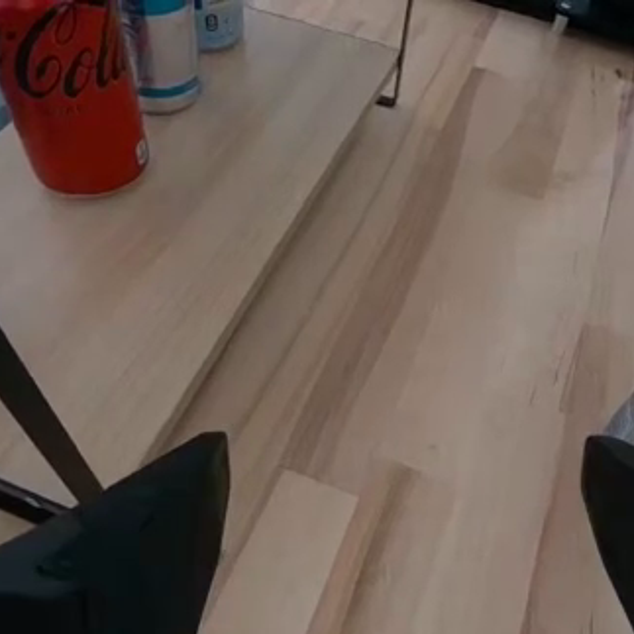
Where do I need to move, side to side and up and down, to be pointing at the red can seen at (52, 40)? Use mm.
155 to the left, 95 up
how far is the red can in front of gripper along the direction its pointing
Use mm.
226
